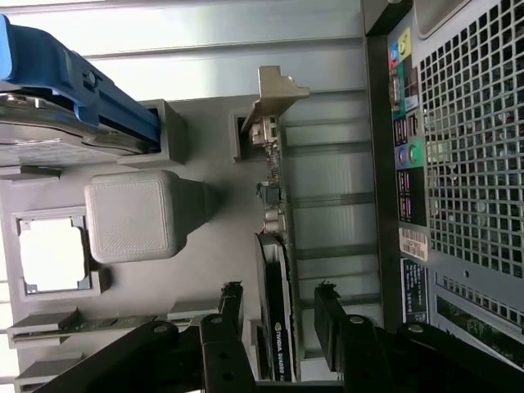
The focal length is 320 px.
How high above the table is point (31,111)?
0.141 m.
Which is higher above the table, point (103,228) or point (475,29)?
Point (103,228).
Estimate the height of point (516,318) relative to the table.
0.118 m.
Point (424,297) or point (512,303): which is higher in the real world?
Point (512,303).
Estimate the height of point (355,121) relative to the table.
0.000 m.
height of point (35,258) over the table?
0.016 m.
